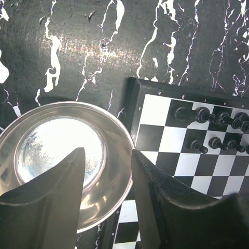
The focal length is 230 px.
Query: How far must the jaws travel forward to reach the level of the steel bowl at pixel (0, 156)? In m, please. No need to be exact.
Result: Roughly 0.02 m
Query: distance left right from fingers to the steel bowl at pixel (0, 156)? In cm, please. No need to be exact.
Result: Left 9 cm
